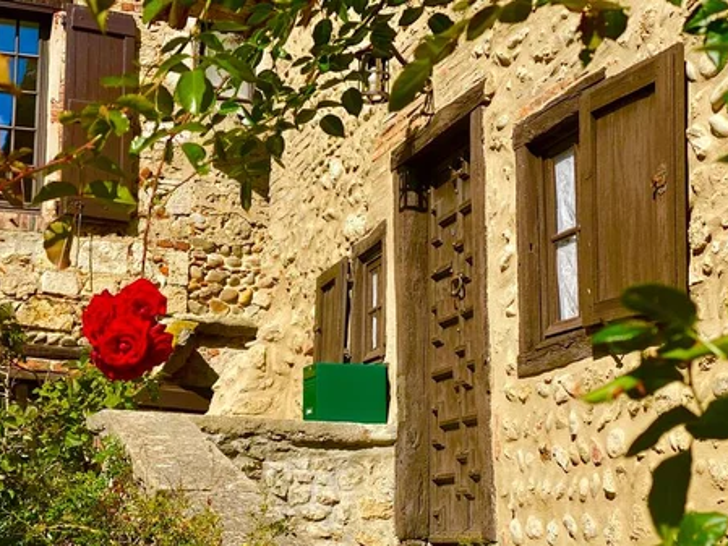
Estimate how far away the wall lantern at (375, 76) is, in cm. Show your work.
Edge pixels: (370, 49), (375, 103)
Physical size ~ 29.4 cm
Size in pixels = sqrt((375 - 370)**2 + (103 - 49)**2) = 54 px
Focal length ~ 1310 px
Depth = focal length * physical size / size in pixels = 1310 * 29.4 / 54 = 713.2 cm
